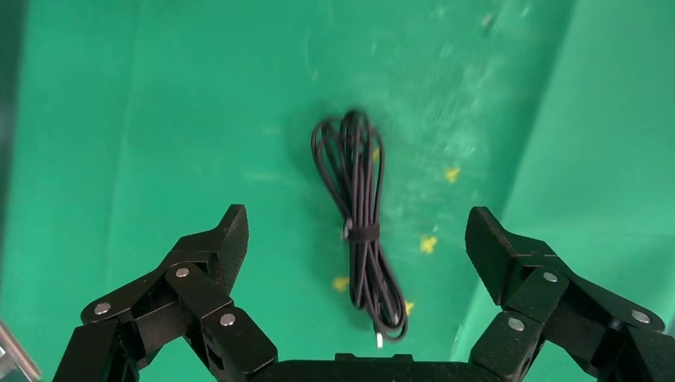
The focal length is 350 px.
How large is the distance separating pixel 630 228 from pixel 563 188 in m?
0.06

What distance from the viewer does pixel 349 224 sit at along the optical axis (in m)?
0.28

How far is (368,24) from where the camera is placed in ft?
0.86

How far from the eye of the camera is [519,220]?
268 millimetres

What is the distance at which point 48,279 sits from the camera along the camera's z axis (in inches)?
13.53

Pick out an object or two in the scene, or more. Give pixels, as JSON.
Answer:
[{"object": "data cable", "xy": [360, 223]}]

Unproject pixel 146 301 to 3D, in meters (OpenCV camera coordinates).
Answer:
(-0.055, 0.031, 0.099)

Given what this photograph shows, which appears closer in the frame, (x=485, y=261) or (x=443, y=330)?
(x=485, y=261)

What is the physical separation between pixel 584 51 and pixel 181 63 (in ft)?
1.02

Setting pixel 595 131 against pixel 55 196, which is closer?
pixel 595 131

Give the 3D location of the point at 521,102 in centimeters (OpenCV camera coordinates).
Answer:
(13.6, -6.9, 25.4)

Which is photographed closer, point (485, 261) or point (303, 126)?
point (485, 261)

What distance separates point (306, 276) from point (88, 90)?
0.847ft

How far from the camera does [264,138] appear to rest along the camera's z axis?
0.938 feet

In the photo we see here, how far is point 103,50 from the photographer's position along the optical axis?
11.90 inches

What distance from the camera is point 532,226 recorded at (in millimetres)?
267

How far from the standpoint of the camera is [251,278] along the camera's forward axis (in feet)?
1.01

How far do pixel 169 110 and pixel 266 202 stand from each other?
0.383 ft
